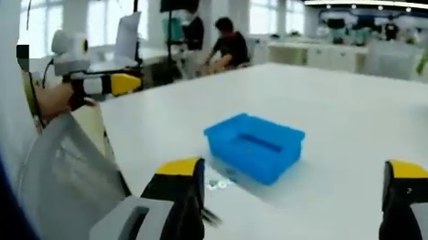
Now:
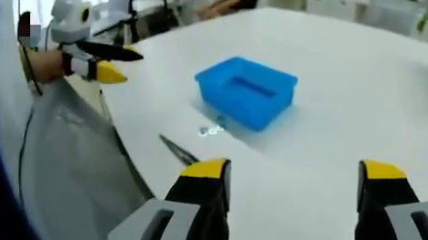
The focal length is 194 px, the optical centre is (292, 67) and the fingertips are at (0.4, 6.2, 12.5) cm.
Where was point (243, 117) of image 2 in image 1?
[252, 171]
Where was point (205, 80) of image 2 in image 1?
[213, 135]
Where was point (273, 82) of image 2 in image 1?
[281, 137]
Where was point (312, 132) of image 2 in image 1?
[321, 184]
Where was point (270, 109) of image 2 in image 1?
[279, 164]
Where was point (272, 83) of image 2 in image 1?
[280, 138]
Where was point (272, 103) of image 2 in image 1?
[281, 157]
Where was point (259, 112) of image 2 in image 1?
[268, 166]
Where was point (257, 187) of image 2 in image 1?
out of view
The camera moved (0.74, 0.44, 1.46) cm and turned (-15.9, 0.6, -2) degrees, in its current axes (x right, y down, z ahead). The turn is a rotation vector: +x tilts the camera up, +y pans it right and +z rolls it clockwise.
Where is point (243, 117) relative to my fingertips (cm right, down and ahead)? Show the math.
Same point in image 1: (252, 171)
Lens distortion: too large to triangulate
Estimated depth: about 30.2 cm
Right of the camera: about -7.9 cm
Down from the camera: about 8.1 cm
From the fingertips = (right, down, depth) - fingertips = (-7.9, 8.1, 30.2) - (0.4, 6.2, 12.5) = (-8.3, 1.9, 17.7) cm
Between the fingers? no
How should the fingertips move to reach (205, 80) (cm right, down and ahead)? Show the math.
Same point in image 1: (213, 135)
Lens distortion: too large to triangulate
Estimated depth: about 32.5 cm
Right of the camera: about -15.7 cm
Down from the camera: about 2.4 cm
From the fingertips = (right, down, depth) - fingertips = (-15.7, 2.4, 32.5) - (0.4, 6.2, 12.5) = (-16.1, -3.8, 20.0) cm
Between the fingers? no
